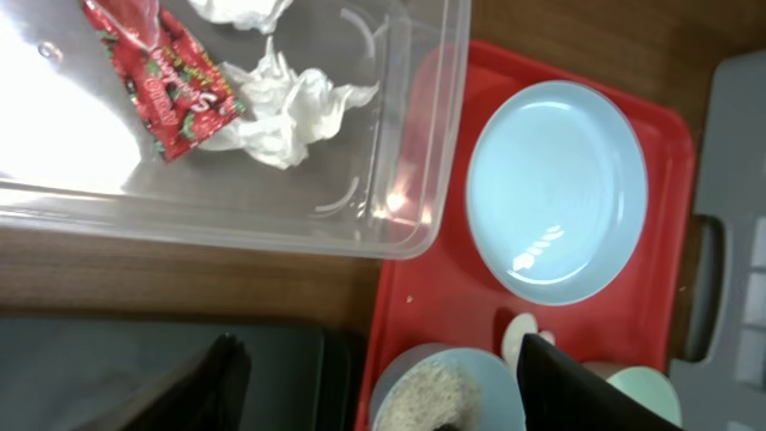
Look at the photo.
Query: To protect a centred gripper from the red wrapper, on which side should a bumper pad go, left or right?
Result: left
Query: When adding a border on one side to centre the red wrapper, which side gets the border, right or left?
Result: left
